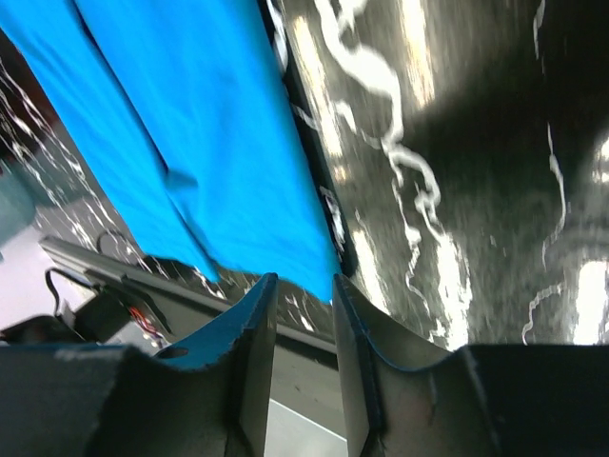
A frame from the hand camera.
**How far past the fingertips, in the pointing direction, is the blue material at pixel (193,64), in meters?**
0.085

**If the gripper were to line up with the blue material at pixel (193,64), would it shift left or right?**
left

